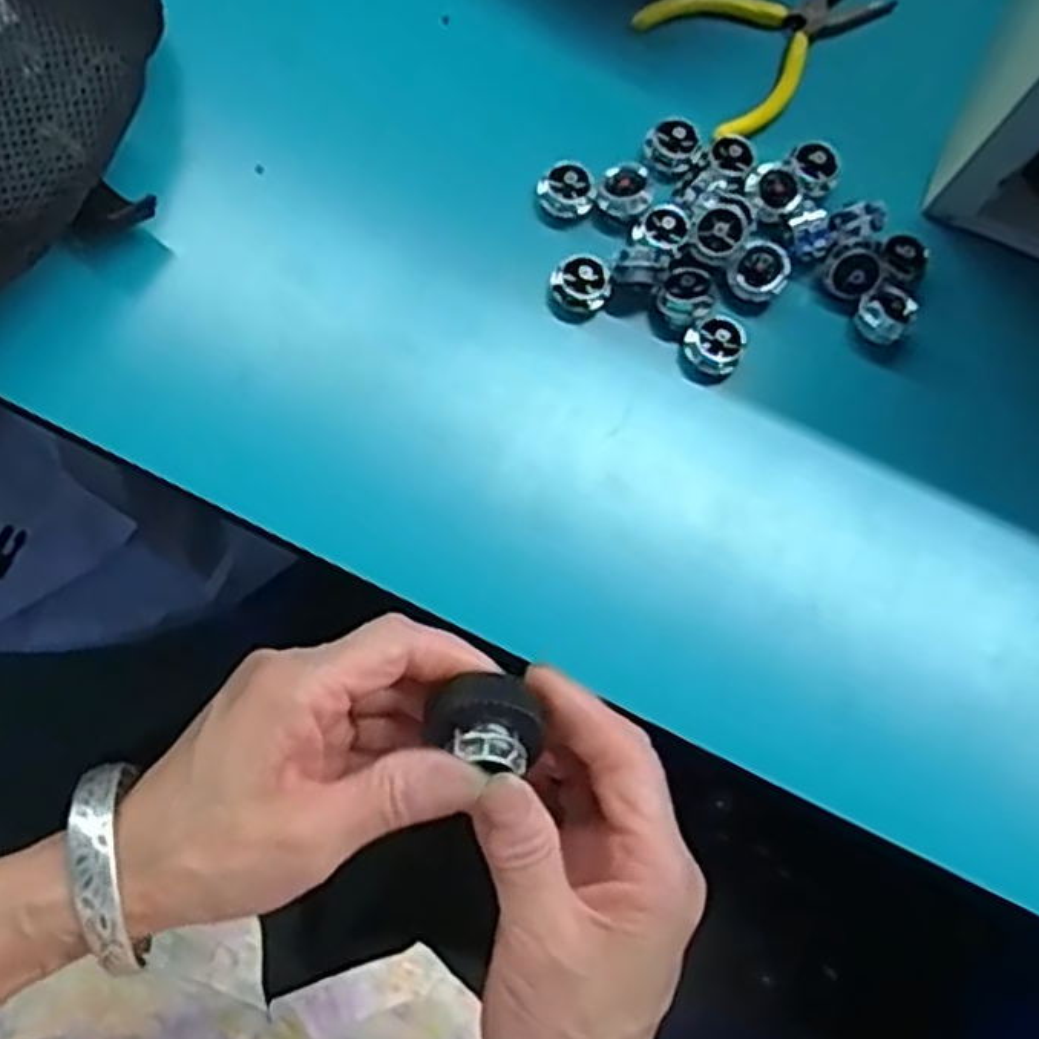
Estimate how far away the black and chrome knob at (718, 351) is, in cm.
42.9
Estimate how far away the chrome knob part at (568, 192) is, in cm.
44.5
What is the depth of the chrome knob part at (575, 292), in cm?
43.4
